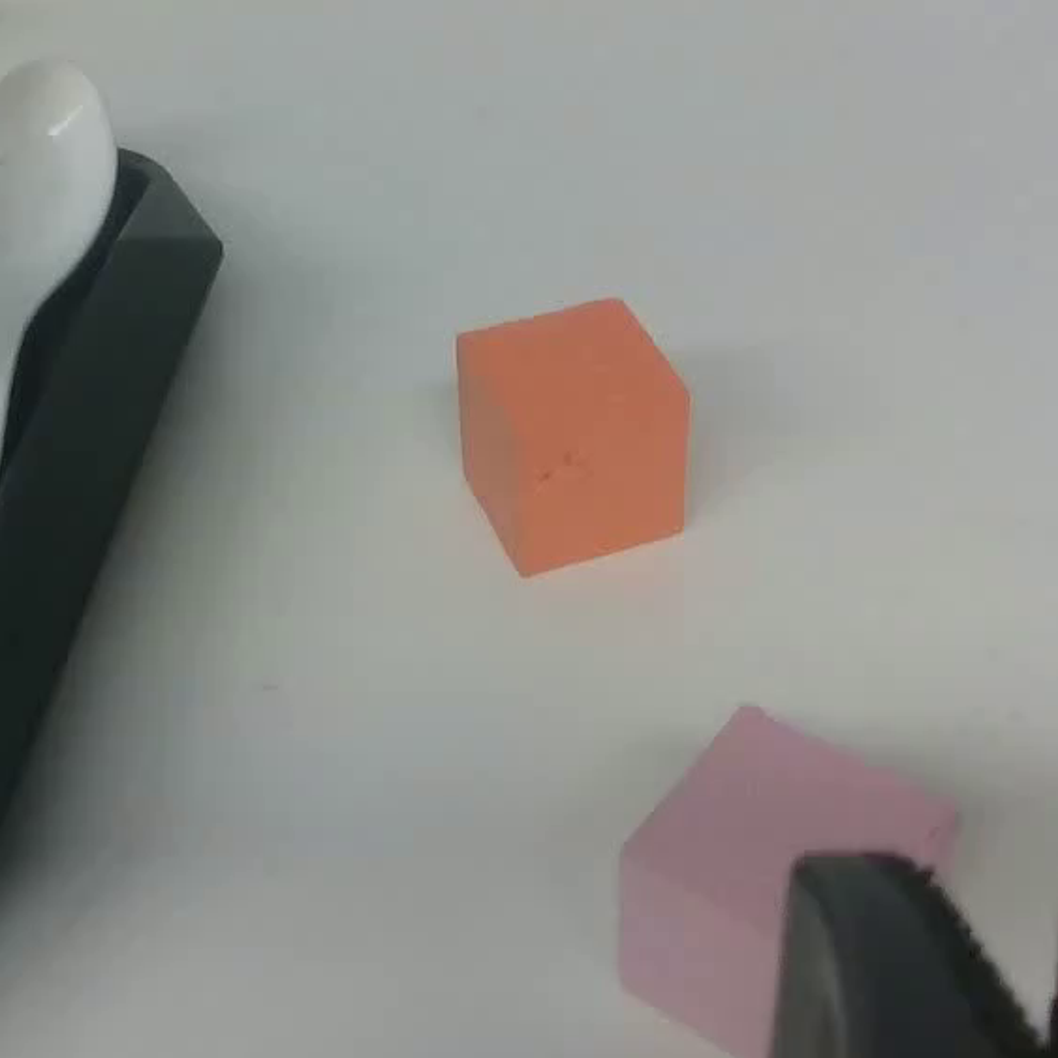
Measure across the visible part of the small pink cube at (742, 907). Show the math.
True size ≈ 5.0 cm
Edges: (658, 1008), (866, 759)
Apparent size = √((866 − 658)² + (1008 − 759)²) = 324 px
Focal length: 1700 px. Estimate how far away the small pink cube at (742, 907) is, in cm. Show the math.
Depth = focal length × true size ÷ apparent size = 1700 × 5.0 ÷ 324 = 26.2 cm
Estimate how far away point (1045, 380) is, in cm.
36.4
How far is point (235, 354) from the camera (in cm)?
40.5
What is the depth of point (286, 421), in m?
0.385
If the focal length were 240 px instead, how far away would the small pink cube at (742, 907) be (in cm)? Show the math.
Depth = focal length × true size ÷ apparent size = 240 × 5.0 ÷ 324 = 3.7 cm
